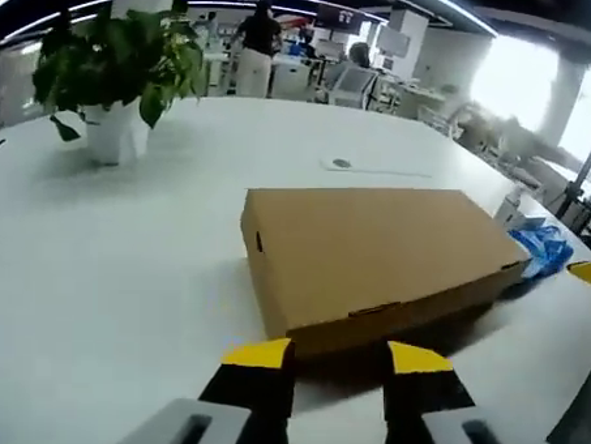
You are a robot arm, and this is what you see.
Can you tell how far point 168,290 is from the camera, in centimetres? ~26.3 cm
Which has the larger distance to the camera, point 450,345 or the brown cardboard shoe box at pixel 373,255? Point 450,345
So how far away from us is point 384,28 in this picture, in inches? ~103.4 in
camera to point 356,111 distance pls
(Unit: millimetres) ~1042 mm
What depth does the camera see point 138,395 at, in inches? ~6.6 in
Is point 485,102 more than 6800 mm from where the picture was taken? No
